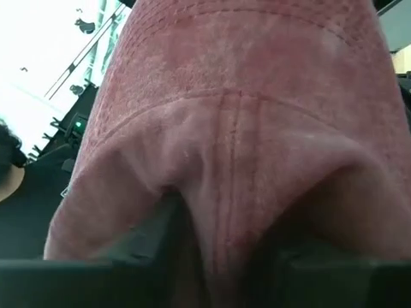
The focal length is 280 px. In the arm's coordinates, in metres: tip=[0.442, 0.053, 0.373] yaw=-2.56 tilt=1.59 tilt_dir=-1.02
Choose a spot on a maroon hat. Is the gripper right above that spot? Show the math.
Maroon hat: pixel (250, 111)
Going straight down, the gripper lands at: (204, 203)
Gap right in the image ≈ 0.038 m
Gap up in the image ≈ -0.022 m (measured in the arm's xy plane; from this camera angle, the point appears above the landing spot)
Image right, in the arm's axes = (cos(yaw), sin(yaw)) = (cos(-2.56), sin(-2.56)) = (-0.836, -0.549)
Image up, in the arm's axes = (-sin(yaw), cos(yaw)) = (0.549, -0.836)
Move = gap right * image right + gap up * image up = 0.038 * (-0.836, -0.549) + (-0.022) * (0.549, -0.836) = (-0.044, -0.002) m
Goal = tip + move = (0.442, 0.053) + (-0.044, -0.002) = (0.398, 0.051) m
Distance to move = sqrt((-0.044)^2 + (-0.002)^2) = 0.044 m
Lined up (within 0.02 m)? 0.044 >= 0.02, so no
